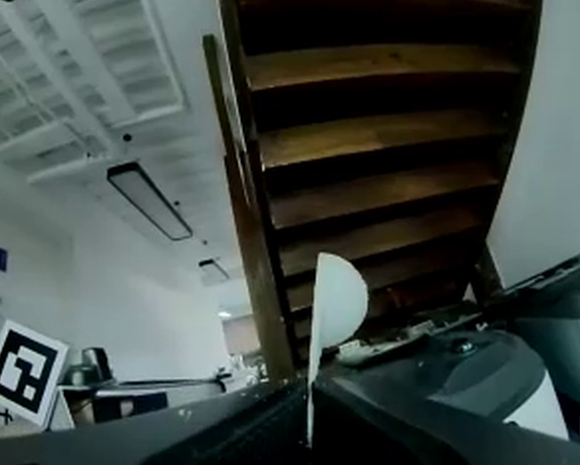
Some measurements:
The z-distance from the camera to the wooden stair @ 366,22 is eighty-nine centimetres.
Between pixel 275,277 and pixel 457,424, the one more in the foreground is pixel 457,424.
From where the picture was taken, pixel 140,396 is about twenty-one centimetres away.
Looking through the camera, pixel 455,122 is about one hundred sixteen centimetres away.
